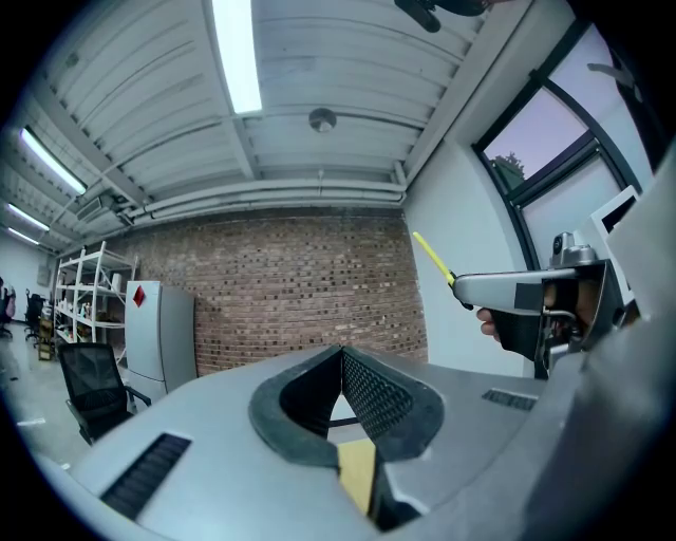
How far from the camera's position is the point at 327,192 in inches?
63.09

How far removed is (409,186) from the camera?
72.26 inches

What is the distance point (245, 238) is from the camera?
5.378ft

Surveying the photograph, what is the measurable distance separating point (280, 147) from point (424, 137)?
1.461m

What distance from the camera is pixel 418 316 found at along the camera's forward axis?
170.8cm

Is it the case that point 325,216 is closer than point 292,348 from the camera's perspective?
No

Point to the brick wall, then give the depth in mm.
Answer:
[286,286], 1584 mm

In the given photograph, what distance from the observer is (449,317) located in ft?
4.393

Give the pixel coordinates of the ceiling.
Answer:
(318,107)

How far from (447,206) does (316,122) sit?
4.284 ft

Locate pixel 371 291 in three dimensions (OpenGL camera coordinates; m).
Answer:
(0.330, -0.248, -1.705)

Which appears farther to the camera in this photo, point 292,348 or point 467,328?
point 292,348

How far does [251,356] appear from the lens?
1351 millimetres

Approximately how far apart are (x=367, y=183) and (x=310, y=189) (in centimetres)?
60.1

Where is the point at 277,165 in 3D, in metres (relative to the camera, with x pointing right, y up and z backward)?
(-0.725, 1.174, -1.555)

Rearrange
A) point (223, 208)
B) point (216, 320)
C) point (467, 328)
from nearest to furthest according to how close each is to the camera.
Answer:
point (467, 328) → point (216, 320) → point (223, 208)

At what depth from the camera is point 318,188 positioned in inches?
61.76

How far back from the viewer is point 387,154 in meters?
1.547

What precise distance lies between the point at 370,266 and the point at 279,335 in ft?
3.961
